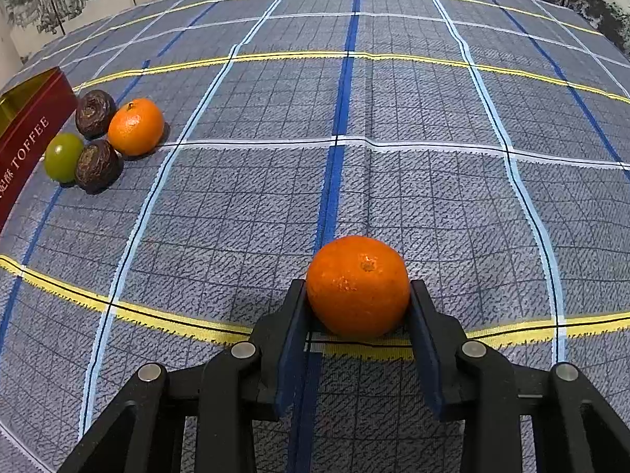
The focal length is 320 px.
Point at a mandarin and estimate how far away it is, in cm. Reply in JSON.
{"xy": [357, 285], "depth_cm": 10.1}
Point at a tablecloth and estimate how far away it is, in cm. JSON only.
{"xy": [358, 104], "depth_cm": 20.2}
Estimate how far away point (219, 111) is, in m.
0.20
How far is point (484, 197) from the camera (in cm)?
15.7
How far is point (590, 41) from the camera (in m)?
0.33
